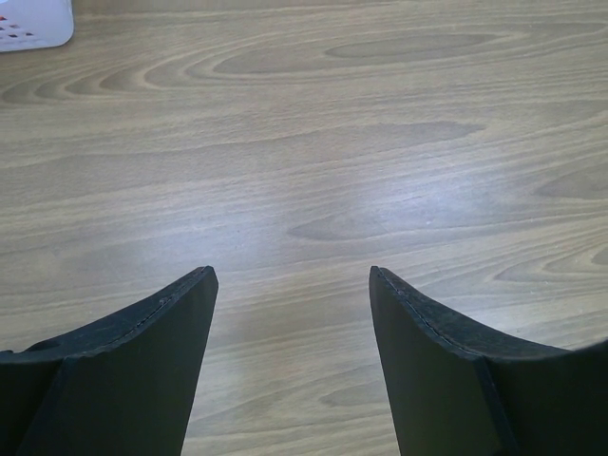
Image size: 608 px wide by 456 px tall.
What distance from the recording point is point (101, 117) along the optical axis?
0.973ft

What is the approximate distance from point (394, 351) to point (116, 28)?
33.5 centimetres

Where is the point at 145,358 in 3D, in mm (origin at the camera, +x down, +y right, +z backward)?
(29, -37, -86)

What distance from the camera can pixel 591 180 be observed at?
32.3 centimetres

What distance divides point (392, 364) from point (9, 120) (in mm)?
342

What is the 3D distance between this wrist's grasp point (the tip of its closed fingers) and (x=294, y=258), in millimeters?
149

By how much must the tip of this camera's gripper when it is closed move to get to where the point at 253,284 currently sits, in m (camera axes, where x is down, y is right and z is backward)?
(0.024, -0.036, -0.145)

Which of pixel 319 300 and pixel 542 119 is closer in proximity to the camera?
pixel 319 300

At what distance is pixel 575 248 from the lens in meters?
0.32

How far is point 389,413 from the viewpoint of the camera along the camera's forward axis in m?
0.29

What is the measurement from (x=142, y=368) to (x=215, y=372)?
0.721ft

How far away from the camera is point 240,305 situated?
0.960 feet

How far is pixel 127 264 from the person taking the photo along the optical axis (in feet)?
0.95

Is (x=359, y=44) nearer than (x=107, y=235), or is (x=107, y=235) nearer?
(x=107, y=235)

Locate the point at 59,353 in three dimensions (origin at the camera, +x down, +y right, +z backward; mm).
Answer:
(22, -45, -67)

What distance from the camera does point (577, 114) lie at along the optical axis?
1.073ft

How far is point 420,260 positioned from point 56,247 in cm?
28.9

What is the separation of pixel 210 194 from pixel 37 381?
0.836 ft

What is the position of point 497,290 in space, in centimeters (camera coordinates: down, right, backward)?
(4.7, 15.9, -30.9)

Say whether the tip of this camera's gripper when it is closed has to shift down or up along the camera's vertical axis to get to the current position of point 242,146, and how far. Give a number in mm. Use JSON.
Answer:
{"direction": "up", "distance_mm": 87}

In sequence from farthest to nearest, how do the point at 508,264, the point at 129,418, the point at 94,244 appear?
the point at 508,264 → the point at 94,244 → the point at 129,418

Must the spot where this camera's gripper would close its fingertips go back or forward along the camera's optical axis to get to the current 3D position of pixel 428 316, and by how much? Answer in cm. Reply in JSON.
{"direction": "back", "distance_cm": 5.8}

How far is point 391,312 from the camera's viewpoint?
11.2 cm

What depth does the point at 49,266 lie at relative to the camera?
28.4cm

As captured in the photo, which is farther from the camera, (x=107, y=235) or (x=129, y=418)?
(x=107, y=235)

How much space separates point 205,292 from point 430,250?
0.22 metres

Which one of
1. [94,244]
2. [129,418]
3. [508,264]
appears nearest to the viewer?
[129,418]
